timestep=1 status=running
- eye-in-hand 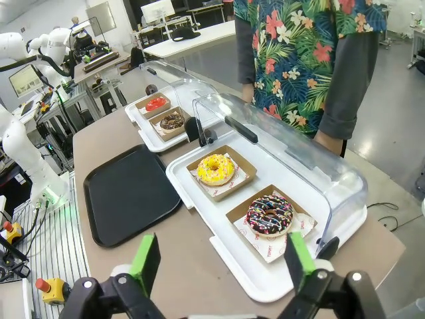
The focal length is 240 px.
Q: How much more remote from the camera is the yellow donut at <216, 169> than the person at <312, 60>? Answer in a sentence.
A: The yellow donut at <216, 169> sits 0.115 metres further back.
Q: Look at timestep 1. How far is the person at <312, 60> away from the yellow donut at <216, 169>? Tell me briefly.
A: Approximately 0.340 metres.
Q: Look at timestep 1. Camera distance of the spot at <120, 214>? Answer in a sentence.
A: It's roughly 0.591 metres from the lens.
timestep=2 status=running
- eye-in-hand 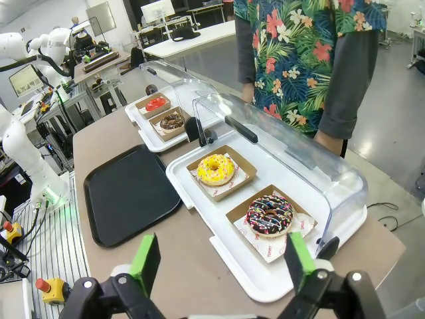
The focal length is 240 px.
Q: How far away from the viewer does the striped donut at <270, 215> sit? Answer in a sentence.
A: The depth is 0.431 metres.
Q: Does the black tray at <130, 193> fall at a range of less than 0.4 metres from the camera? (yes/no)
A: No
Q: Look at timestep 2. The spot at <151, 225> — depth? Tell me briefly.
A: 0.545 metres from the camera.
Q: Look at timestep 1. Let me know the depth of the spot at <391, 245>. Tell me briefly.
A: Somewhere near 0.333 metres.
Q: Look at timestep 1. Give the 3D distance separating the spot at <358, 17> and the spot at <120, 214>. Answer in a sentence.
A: That's roughly 0.691 metres.
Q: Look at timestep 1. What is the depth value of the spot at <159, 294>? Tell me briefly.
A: 0.423 metres or so.
